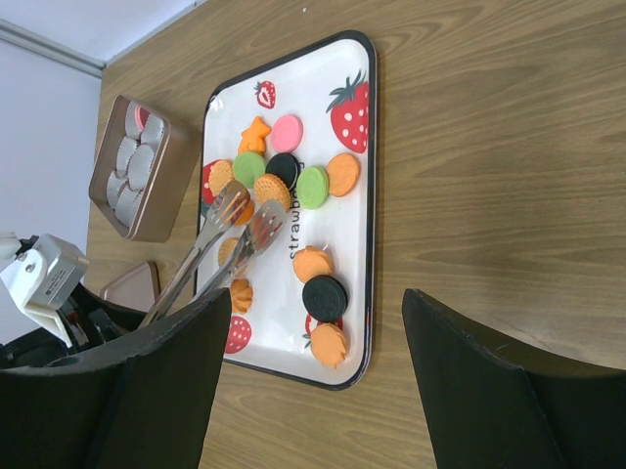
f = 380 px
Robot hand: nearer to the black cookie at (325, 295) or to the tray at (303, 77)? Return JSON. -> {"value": "black cookie"}
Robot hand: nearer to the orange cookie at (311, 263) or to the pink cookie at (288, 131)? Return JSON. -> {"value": "orange cookie"}
